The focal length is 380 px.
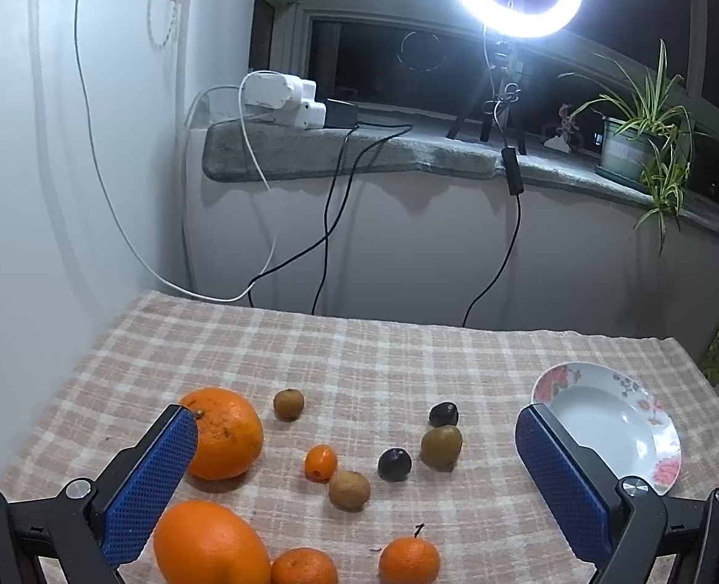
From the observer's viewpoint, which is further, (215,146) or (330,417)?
(215,146)

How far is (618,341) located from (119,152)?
2.294 ft

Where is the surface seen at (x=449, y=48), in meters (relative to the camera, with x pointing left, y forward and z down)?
(-0.299, 1.042, -0.806)

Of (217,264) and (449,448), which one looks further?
(217,264)

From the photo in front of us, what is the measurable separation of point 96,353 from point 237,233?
29.5cm

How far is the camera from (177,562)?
5.49 inches

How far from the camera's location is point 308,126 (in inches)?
18.96

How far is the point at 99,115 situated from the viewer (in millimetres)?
297

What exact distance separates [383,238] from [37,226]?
45.3 cm

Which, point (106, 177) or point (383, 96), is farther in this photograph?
point (383, 96)

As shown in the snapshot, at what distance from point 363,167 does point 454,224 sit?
0.518ft

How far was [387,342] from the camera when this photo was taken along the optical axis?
41.3 centimetres

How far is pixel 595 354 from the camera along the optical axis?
1.392 feet

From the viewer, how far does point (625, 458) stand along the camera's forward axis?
27.0cm

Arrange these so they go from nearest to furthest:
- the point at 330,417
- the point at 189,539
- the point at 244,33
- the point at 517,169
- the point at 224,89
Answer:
1. the point at 189,539
2. the point at 330,417
3. the point at 517,169
4. the point at 224,89
5. the point at 244,33

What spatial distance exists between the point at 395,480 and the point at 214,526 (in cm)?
14.5

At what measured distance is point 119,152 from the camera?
0.350m

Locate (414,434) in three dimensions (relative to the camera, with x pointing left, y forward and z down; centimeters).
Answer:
(-4.7, 30.4, 12.1)

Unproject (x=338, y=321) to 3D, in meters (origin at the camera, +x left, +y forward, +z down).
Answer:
(0.024, 0.433, 0.033)

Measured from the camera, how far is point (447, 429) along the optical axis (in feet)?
0.909

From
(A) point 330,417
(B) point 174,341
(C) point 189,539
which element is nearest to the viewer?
(C) point 189,539

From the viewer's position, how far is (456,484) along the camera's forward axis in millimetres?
262

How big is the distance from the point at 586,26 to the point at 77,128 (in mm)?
1496
